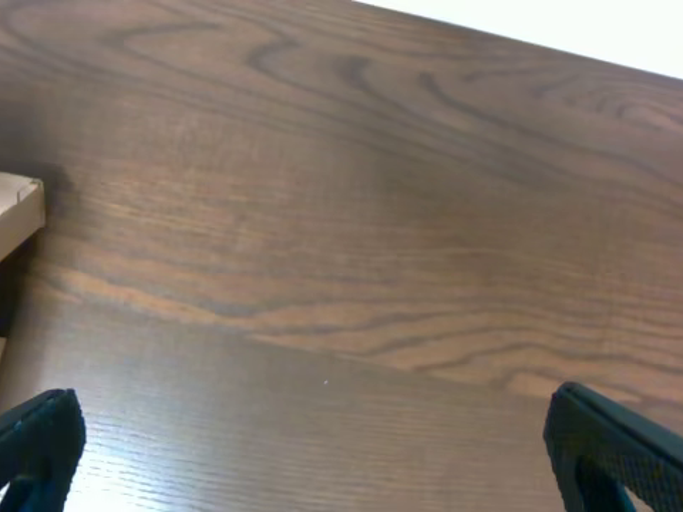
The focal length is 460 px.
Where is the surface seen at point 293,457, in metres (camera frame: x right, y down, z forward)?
(-0.039, 0.160, 0.365)

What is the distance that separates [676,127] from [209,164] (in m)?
0.470

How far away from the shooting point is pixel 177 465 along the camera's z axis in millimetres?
349

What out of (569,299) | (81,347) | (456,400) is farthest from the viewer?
(569,299)

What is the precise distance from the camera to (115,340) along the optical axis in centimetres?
36.1

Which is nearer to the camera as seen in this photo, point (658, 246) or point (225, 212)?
point (225, 212)

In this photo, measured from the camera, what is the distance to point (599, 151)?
476 millimetres

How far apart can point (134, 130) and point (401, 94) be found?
25.5 centimetres

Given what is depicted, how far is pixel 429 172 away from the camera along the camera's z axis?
44.1cm

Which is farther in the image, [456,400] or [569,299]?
[569,299]

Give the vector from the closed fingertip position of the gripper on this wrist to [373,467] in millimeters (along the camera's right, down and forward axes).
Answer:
(33, 135, 280)

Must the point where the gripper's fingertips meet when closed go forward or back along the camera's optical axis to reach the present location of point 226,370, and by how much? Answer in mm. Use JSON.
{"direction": "forward", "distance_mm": 277}

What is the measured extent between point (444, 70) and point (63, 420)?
0.467 m

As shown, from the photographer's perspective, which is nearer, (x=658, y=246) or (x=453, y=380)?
(x=453, y=380)

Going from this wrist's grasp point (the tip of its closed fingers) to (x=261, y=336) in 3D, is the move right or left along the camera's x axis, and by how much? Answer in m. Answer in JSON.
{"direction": "left", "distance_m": 0.059}

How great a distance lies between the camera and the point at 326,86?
1.454ft

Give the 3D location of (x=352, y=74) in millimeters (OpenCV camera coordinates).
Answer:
(9, -177, 450)

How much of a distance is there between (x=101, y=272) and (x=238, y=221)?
0.122 meters

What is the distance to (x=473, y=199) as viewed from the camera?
1.448 feet

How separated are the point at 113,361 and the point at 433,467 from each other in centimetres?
27.3

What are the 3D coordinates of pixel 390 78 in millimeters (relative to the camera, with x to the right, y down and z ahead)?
(47, -174, 456)

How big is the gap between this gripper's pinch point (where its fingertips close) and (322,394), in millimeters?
296

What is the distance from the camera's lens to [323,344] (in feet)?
1.277

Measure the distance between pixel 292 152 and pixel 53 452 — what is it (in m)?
0.366

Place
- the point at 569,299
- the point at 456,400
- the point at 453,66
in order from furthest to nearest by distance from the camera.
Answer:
the point at 453,66, the point at 569,299, the point at 456,400

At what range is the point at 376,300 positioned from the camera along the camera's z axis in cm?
40.5

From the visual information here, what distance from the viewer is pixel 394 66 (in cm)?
46.0
